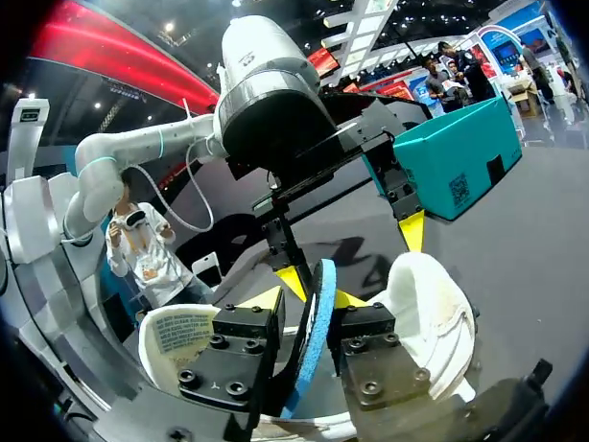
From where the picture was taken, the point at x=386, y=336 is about 2.6 in away.
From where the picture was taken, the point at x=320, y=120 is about 5.0 in away.
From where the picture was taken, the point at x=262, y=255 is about 28.9 in away.
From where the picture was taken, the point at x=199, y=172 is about 102.1 in away.
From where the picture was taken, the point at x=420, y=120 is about 87.9 in away.
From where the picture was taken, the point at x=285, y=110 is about 4.2 in away.
